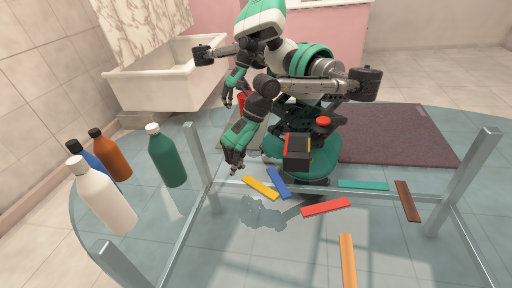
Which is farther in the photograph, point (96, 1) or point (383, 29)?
point (383, 29)

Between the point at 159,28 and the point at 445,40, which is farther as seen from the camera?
the point at 445,40

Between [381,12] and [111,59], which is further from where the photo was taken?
[381,12]

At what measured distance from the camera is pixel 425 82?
254.0cm

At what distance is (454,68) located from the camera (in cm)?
272.4

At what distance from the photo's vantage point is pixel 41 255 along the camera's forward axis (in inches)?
55.26

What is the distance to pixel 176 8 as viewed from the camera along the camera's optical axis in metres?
2.340

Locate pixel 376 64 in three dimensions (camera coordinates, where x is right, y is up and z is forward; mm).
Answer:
(1569, 1035, 3050)

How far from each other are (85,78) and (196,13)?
1.622 meters

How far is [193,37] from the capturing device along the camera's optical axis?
2841 millimetres

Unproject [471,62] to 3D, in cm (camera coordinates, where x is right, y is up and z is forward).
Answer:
(257.3, 97.3, 279.8)

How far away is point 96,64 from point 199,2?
4.878 feet

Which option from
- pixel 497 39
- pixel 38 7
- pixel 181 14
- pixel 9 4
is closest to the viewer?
pixel 9 4

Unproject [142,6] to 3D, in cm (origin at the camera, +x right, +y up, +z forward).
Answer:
(-90.7, 109.9, 187.2)

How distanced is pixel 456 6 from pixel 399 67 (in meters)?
1.030

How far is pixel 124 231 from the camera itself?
607 millimetres

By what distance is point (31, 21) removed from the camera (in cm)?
173.4

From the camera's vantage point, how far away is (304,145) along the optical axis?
0.720 meters

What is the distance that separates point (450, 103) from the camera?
85.83 inches

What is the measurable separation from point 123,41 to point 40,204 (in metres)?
1.350

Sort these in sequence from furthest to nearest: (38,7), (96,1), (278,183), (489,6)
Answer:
(489,6) > (38,7) > (96,1) > (278,183)

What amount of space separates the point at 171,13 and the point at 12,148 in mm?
1688

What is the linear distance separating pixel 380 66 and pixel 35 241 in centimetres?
370.9
